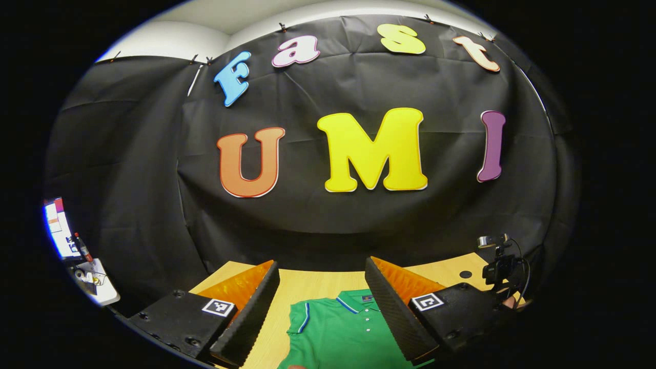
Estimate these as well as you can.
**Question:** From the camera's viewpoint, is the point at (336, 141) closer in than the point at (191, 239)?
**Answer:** yes

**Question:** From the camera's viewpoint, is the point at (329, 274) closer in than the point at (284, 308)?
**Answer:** no

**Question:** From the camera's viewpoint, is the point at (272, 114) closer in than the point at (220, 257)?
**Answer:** yes

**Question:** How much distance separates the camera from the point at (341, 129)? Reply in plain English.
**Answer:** About 457 mm.

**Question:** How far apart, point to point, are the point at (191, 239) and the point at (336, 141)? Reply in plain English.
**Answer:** Estimated: 800 mm.

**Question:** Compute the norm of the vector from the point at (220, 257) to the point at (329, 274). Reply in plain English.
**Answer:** They're about 532 mm apart.

